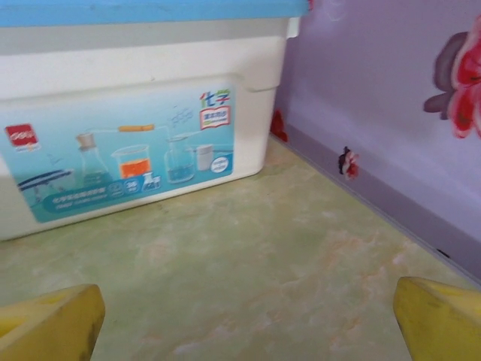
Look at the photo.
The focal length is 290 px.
How big is the sideways gap from the hand to the light-blue lid, and which way? (Unit: cm) Round it. Reply in plain English. -> My estimate is 12 centimetres to the left.
How far does the hand need to go straight ahead to be even with the light-blue lid? (Unit: cm) Round it. Reply in plain English. -> Around 11 centimetres forward.
in gripper-cam coordinates, is the light-blue lid an up move or a down move? Reply in plain English. -> Move up in the image.
